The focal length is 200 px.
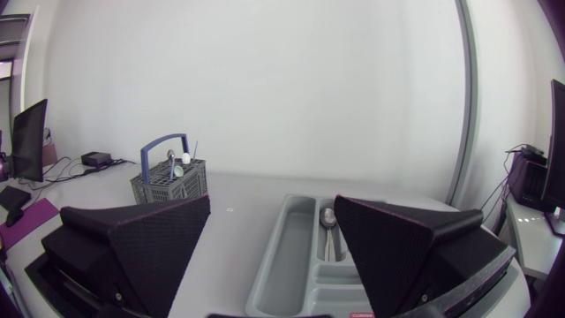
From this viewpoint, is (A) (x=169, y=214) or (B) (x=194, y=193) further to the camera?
(B) (x=194, y=193)

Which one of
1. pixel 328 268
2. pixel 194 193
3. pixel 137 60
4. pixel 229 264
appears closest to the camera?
pixel 328 268

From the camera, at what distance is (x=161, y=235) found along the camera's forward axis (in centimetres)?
5.7

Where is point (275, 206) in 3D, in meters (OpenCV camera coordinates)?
(0.004, 0.173, 0.588)

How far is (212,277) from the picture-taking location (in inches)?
12.11

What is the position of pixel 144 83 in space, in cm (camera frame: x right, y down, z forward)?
(-64.2, -32.2, 80.2)

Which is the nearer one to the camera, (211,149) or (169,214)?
(169,214)

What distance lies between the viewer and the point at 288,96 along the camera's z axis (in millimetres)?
728

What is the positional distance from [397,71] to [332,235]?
2.116ft

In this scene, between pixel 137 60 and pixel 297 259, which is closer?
pixel 297 259

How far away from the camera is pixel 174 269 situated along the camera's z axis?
2.38 inches

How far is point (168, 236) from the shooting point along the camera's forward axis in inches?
2.38

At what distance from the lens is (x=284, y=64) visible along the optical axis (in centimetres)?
69.9

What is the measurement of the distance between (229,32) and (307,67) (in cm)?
34.3

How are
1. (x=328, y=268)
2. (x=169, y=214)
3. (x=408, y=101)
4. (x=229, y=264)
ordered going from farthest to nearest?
(x=408, y=101), (x=229, y=264), (x=328, y=268), (x=169, y=214)

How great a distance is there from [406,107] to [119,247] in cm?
86.5

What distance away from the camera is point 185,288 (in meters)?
0.270

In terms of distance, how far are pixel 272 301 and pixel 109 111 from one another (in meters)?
1.246

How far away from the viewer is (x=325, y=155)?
0.762 m

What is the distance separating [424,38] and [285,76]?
63.3 cm

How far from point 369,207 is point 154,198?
1.640ft

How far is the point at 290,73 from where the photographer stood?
27.73 inches

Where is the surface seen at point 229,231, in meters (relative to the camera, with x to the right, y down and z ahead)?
(-0.111, 0.204, 0.455)
